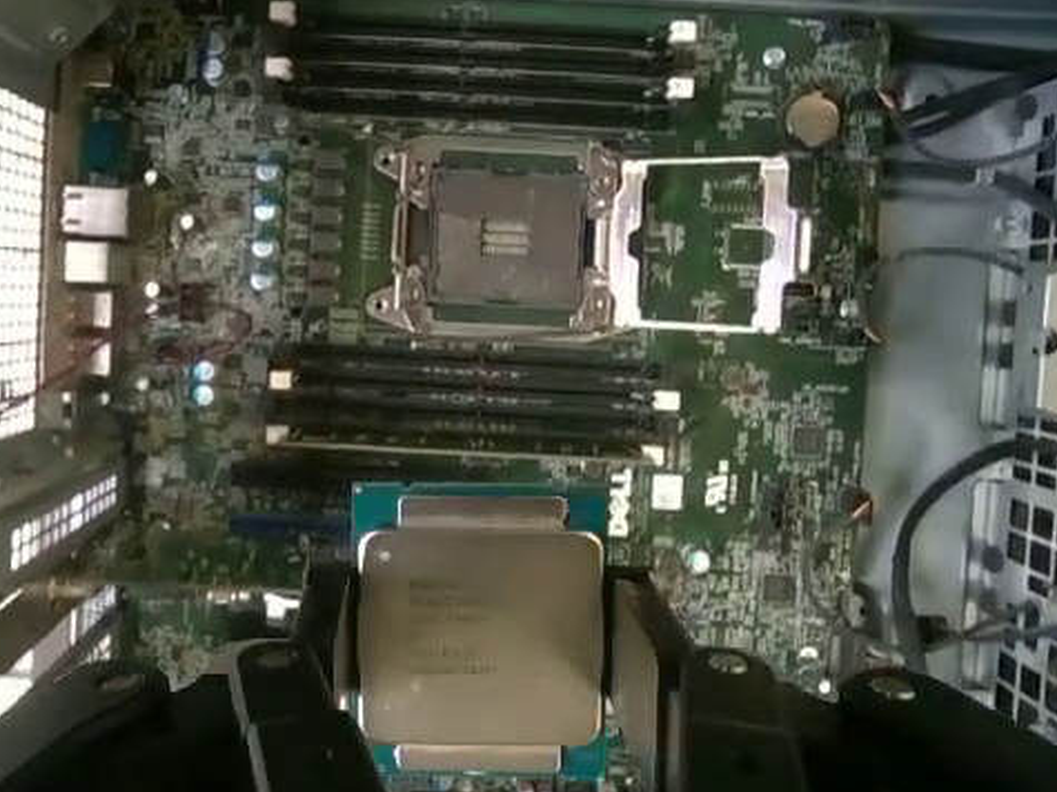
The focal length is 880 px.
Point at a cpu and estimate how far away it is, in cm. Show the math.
Location: (479, 641)
Edge pixels: (471, 770), (478, 487)
Apparent span = √((478 - 471)² + (770 - 487)²) = 283 px
Actual span ≈ 5.0 cm
Depth = focal length × actual span / apparent span = 880 × 5.0 / 283 = 15.5 cm
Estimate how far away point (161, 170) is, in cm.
34.0
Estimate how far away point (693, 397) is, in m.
0.34
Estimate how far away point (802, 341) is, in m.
0.34
